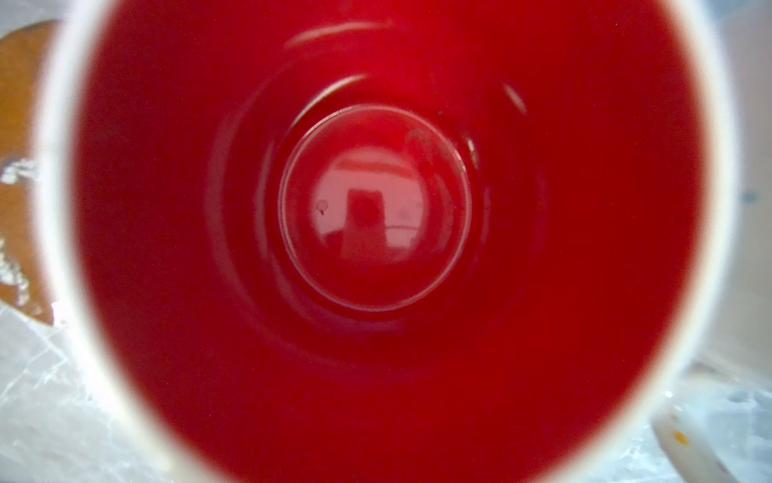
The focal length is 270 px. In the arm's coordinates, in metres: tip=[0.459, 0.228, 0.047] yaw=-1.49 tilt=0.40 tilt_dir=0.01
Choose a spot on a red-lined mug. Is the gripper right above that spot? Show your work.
Red-lined mug: pixel (387, 218)
Spot straight below the gripper: (372, 349)
Error right in the image ≈ 0.005 m
Error up in the image ≈ 0.055 m
Image right, in the arm's axes = (cos(yaw), sin(yaw)) = (cos(-1.49), sin(-1.49)) = (0.081, -0.997)
Image up, in the arm's axes = (-sin(yaw), cos(yaw)) = (0.997, 0.081)
Move = error right × image right + error up × image up = 0.005 × (0.081, -0.997) + 0.055 × (0.997, 0.081) = (0.055, -0.001) m
Goal = tip + move = (0.459, 0.228) + (0.055, -0.001) = (0.514, 0.227) m
Length of the move = √(0.055² + (-0.001)²) = 0.055 m
Lined up (within 0.02 m)? 0.055 ≥ 0.02, so no
